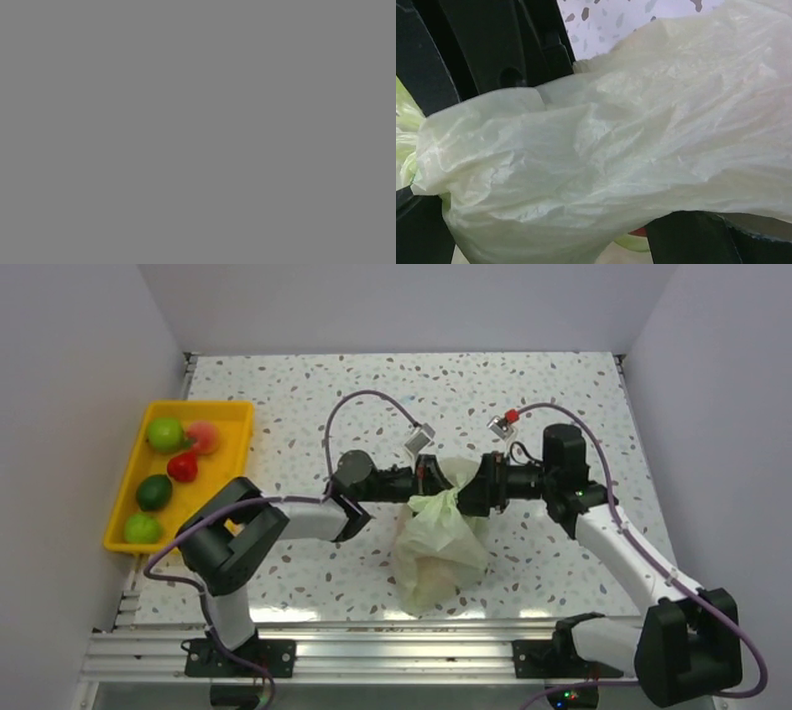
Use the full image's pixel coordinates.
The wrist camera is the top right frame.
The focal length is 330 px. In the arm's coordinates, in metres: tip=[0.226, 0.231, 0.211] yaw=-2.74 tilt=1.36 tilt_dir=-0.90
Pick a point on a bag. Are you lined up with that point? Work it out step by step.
Bag: pixel (597, 154)
Where the gripper would land if lowered straight down: (743, 201)
Offset right in the picture ≈ 0.050 m, ignoring height (the point only appears left of the landing spot because of the viewpoint)
Offset up in the picture ≈ -0.009 m, ignoring height (the point only appears above the landing spot because of the viewpoint)
Picture right, in the arm's axes = (cos(yaw), sin(yaw)) = (cos(-2.74), sin(-2.74)) = (-0.920, -0.391)
Picture up, in the arm's axes = (-sin(yaw), cos(yaw)) = (0.391, -0.920)
Move = offset right × picture right + offset up × picture up = 0.050 × (-0.920, -0.391) + (-0.009) × (0.391, -0.920) = (-0.050, -0.011) m
Target = tip + move = (0.226, 0.231) + (-0.050, -0.011) = (0.176, 0.220) m
Distance to move = √((-0.050)² + (-0.011)²) = 0.051 m
Lined up (within 0.02 m)? 0.051 ≥ 0.02, so no
